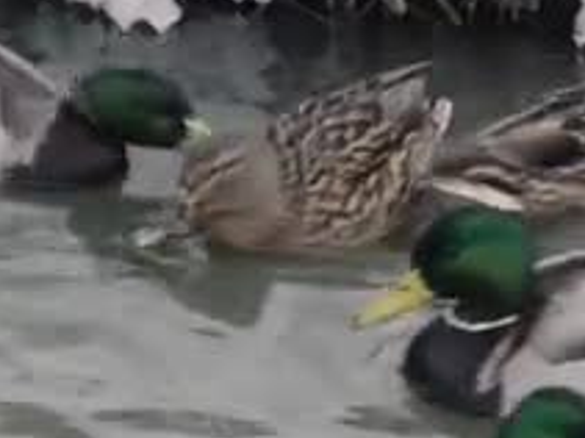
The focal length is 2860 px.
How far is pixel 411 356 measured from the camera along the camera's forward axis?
258 inches

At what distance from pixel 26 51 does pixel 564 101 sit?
177cm

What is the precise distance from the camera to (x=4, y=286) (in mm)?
7037

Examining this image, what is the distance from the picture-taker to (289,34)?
853cm

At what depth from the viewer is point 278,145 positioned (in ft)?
24.6

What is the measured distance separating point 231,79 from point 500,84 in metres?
0.78

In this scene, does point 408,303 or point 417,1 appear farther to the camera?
point 417,1

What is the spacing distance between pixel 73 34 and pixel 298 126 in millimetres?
1295

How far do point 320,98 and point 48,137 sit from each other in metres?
0.74

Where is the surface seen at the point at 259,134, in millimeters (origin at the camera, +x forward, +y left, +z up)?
(7609, 89, 225)

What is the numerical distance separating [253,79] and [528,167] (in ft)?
3.63

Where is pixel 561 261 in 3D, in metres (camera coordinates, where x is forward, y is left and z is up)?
(6.65, -0.62, -0.10)

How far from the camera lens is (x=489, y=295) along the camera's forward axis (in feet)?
21.2

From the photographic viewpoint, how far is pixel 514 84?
27.0 feet

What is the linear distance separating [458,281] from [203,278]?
3.24 ft

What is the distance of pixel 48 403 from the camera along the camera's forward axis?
251 inches

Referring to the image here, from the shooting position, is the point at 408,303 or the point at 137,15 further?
the point at 137,15

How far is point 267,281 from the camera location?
7.24 m

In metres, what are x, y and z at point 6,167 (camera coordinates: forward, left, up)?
(7.77, 0.78, 0.14)

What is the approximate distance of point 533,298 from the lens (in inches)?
257

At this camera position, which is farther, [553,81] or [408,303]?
[553,81]
